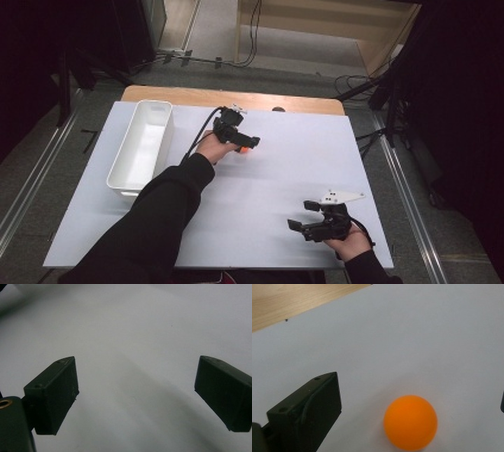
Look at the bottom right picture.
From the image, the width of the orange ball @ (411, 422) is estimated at 4cm.
